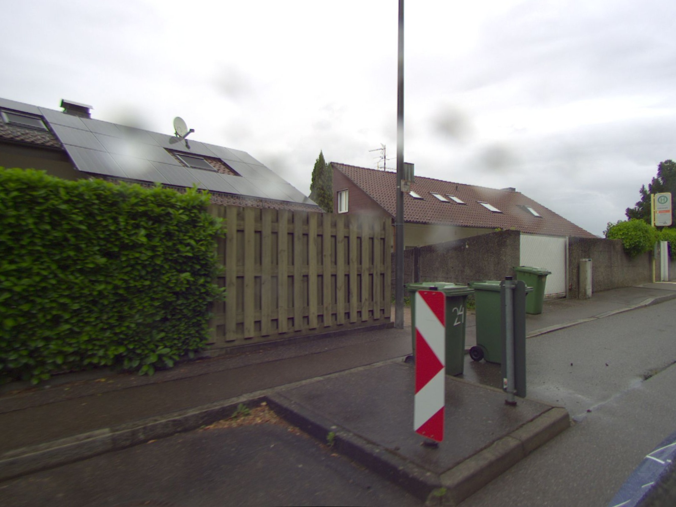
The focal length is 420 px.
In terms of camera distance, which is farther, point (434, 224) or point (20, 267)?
point (434, 224)

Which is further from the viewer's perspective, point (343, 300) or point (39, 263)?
point (343, 300)

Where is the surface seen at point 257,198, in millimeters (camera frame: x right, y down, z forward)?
(-2524, -1659, 13109)

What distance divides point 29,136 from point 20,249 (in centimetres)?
871

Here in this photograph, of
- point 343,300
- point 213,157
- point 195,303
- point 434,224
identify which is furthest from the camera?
point 434,224

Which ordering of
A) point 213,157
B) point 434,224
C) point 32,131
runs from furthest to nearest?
point 434,224, point 213,157, point 32,131

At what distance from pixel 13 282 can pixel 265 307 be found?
2.84m

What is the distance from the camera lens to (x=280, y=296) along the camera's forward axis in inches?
233

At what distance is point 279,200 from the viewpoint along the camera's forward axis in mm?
13950

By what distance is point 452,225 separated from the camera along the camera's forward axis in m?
22.8

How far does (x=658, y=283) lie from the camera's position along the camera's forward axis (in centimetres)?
1683

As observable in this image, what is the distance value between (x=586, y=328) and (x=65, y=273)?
27.8ft

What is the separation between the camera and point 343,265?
669 centimetres

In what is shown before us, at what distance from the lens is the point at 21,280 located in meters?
3.78

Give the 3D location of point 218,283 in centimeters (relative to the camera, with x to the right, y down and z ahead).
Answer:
(-153, 37, 533)

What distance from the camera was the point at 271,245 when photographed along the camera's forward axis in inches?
231

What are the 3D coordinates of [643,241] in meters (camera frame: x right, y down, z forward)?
(11.27, -0.41, 15.93)

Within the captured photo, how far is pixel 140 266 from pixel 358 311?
11.4 feet

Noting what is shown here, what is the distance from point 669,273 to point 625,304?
11.8 m

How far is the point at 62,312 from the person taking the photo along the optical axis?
13.2 ft

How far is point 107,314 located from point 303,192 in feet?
38.9

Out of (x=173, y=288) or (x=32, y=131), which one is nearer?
(x=173, y=288)

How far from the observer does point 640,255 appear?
17.0 meters
